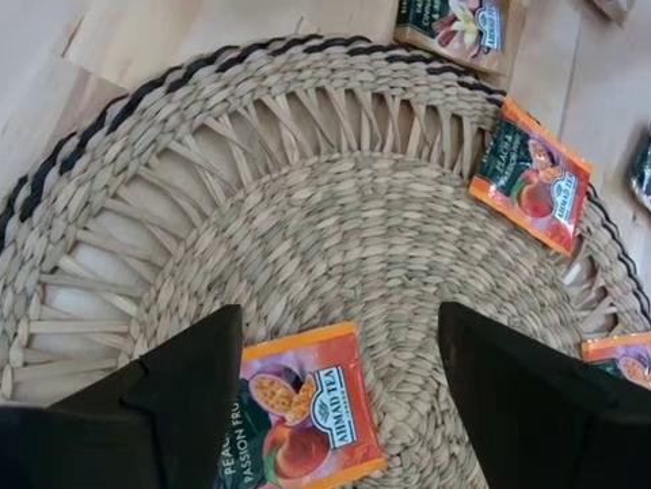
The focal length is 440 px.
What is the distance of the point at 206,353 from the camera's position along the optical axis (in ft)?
0.252

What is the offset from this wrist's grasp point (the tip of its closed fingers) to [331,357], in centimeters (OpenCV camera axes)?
(-0.2, 2.8, 7.9)

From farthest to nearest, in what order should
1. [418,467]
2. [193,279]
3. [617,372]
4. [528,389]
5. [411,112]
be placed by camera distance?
[617,372], [411,112], [418,467], [193,279], [528,389]

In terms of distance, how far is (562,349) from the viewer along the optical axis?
0.822 feet

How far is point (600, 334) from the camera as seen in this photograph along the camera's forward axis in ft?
0.874

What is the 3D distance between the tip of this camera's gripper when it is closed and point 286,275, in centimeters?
8.5

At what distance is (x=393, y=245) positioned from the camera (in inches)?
8.49

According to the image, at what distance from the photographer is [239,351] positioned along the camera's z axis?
10.2 cm

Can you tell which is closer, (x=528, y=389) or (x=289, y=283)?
(x=528, y=389)

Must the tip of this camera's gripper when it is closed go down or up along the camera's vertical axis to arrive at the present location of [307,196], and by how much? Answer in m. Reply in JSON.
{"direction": "up", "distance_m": 0.042}

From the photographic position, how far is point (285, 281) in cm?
19.1

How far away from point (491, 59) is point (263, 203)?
166 mm

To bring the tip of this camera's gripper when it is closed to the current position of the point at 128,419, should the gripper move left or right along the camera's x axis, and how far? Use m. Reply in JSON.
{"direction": "left", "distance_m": 0.029}

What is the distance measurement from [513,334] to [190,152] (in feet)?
0.476

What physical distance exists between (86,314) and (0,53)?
107 millimetres

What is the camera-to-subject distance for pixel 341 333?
0.193 m

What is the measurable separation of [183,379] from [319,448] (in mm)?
130

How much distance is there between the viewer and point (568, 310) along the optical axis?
258mm

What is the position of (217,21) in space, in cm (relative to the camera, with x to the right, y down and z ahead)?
(-5.0, -10.4, 20.2)

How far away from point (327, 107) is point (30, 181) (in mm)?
131

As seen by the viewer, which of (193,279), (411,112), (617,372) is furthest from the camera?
(617,372)

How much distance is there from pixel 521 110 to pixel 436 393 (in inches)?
6.48

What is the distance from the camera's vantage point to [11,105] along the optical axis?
16.3 centimetres

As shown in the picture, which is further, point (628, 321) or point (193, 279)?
point (628, 321)

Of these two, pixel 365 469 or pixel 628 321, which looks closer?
pixel 365 469

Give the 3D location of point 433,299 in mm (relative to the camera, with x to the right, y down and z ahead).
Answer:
(53, 27, 220)

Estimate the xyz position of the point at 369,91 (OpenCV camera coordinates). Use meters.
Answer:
(0.022, -0.077, 0.224)
